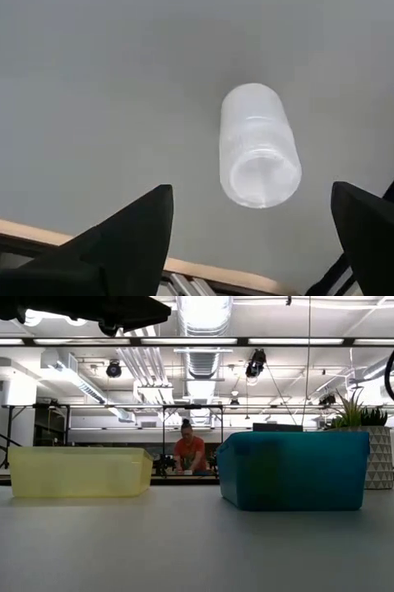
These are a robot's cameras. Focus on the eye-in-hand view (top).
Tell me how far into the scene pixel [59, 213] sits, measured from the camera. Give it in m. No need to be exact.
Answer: Approx. 0.24 m
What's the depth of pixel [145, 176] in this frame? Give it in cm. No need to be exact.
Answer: Approx. 21 cm
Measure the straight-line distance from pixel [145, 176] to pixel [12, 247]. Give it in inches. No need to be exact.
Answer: Approx. 5 in
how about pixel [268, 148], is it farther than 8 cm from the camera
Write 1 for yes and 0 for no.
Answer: 1
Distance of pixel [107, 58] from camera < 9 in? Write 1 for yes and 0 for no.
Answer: 1
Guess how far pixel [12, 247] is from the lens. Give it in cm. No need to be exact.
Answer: Approx. 26 cm
